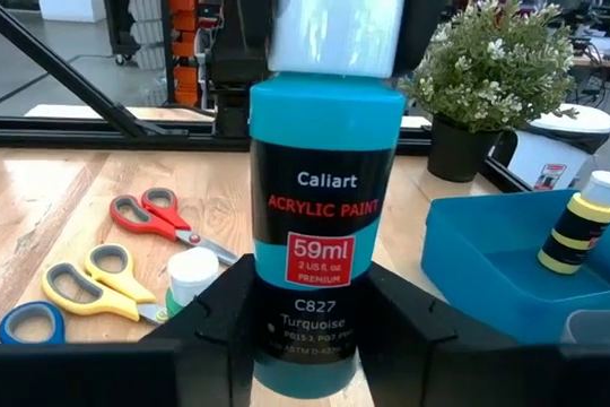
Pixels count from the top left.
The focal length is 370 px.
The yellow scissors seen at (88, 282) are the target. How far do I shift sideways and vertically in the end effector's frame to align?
left by 15.7 cm; down by 10.8 cm
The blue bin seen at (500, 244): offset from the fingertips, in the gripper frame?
right by 23.1 cm; down by 11.3 cm; forward by 24.2 cm
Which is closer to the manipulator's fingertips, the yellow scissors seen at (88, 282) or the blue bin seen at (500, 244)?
the yellow scissors
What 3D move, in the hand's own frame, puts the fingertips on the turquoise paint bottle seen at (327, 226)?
right by 0.2 cm; up by 2.6 cm; back by 2.7 cm
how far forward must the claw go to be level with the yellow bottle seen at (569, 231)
20.9 cm
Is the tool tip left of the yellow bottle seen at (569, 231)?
yes
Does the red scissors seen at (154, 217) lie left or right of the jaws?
left
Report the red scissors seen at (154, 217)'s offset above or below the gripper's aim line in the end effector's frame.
down by 8.9 cm
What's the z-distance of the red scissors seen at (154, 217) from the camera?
38.1 cm
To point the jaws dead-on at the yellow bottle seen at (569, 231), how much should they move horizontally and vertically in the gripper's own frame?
right by 26.7 cm; down by 8.2 cm
